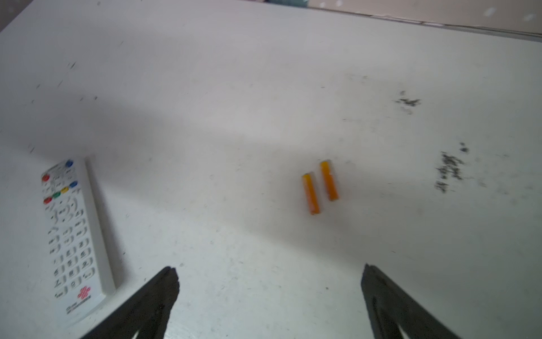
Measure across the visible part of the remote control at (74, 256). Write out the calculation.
Real span ≈ 17.9 cm
Endpoints: (53, 166), (88, 314)
Apparent span = √((88 − 53)² + (314 − 166)²) = 152 px
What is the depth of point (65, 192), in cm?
23.0
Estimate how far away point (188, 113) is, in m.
0.28
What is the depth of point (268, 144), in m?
0.25
